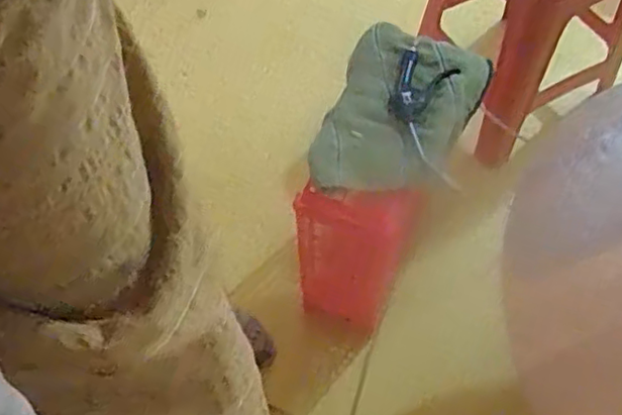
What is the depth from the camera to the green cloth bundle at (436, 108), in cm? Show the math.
Opposite edges: (427, 36), (359, 190)
Actual span across the line of sight: about 24.3 cm
Span in pixels = sqrt((427 - 359)^2 + (190 - 36)^2) = 168 px
Focal length: about 640 px
Distance = focal length * actual span / span in pixels = 640 * 24.3 / 168 = 92.6 cm
